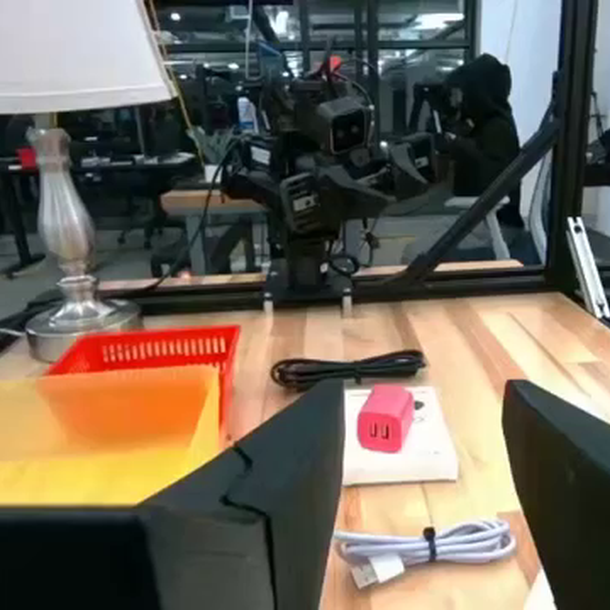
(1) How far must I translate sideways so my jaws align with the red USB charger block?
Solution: 0.5 cm left
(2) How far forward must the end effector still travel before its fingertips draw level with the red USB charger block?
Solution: 24.8 cm
